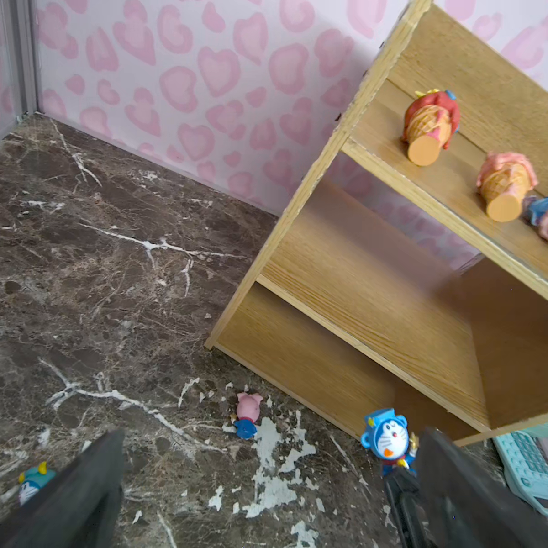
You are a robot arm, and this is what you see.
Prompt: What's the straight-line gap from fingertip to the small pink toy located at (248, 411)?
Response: 0.31 metres.

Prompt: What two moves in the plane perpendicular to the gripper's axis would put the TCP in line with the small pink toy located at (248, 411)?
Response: Left: 0.03 metres, down: 0.23 metres.

